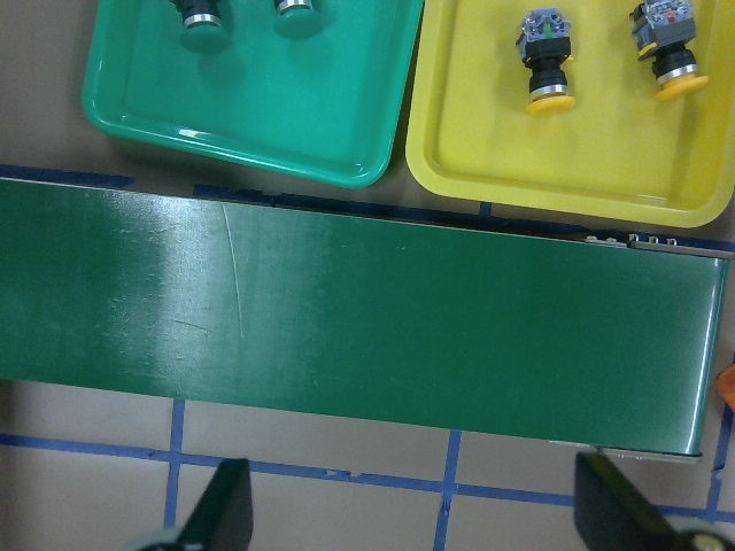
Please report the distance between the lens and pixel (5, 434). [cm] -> 47.5
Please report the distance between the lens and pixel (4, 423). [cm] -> 47.4
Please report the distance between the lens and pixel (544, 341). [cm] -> 39.1
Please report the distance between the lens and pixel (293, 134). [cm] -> 44.5
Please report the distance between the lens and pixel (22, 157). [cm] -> 45.3
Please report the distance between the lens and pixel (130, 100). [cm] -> 44.6
